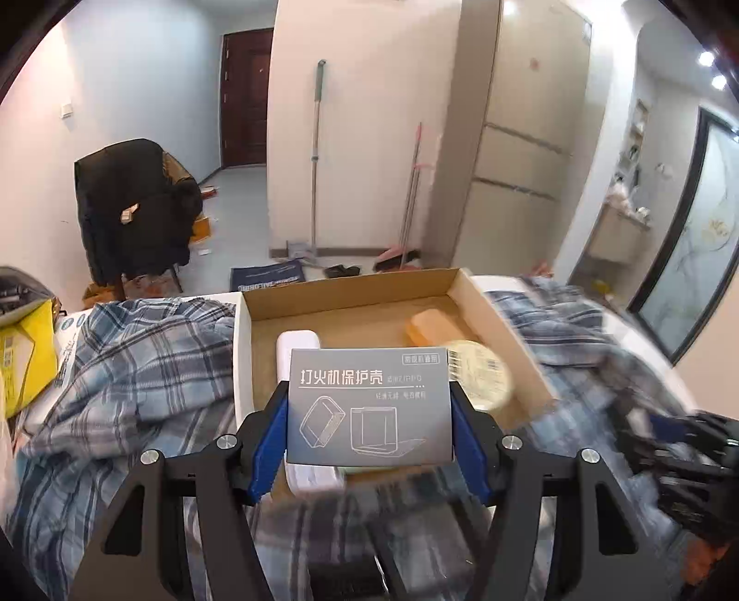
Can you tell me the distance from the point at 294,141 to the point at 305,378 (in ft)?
4.941

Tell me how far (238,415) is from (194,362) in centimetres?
9.0

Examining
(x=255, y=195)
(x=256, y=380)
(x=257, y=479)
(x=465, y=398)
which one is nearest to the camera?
(x=257, y=479)

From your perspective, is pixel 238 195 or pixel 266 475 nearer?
pixel 266 475

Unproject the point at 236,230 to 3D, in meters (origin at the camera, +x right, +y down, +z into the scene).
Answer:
(-1.010, -0.618, 1.937)

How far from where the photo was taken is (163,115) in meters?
1.608

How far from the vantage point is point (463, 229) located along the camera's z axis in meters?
1.207

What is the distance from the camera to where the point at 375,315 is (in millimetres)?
293

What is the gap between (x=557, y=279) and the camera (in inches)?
62.05

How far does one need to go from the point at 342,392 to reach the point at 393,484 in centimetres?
12.0

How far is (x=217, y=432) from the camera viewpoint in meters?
0.186

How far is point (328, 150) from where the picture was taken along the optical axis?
4.293 ft

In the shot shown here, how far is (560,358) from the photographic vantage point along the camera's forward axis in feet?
0.896

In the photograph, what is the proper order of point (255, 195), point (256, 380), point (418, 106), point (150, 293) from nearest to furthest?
point (256, 380), point (418, 106), point (150, 293), point (255, 195)

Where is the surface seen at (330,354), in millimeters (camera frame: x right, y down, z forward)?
(-15, 16, 110)

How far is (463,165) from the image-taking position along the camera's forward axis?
111.6 cm

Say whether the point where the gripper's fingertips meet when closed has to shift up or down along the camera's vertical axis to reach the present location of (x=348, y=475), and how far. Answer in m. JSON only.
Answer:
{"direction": "down", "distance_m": 0.078}

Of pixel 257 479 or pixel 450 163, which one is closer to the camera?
pixel 257 479

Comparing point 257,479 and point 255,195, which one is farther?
point 255,195

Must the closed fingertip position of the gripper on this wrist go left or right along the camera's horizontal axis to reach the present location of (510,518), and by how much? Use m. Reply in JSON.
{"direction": "right", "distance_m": 0.031}

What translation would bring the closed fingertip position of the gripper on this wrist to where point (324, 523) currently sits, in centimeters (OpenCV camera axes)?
(-3.0, 10.4, 1.8)

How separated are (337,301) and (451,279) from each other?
13.3cm

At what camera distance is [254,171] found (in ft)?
10.625

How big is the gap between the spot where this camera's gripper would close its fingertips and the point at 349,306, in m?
0.170

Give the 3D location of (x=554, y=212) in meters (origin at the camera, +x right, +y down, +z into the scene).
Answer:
(0.946, -0.509, 1.162)

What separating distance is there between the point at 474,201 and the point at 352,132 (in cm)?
72.3

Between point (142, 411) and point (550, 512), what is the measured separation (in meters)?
0.334
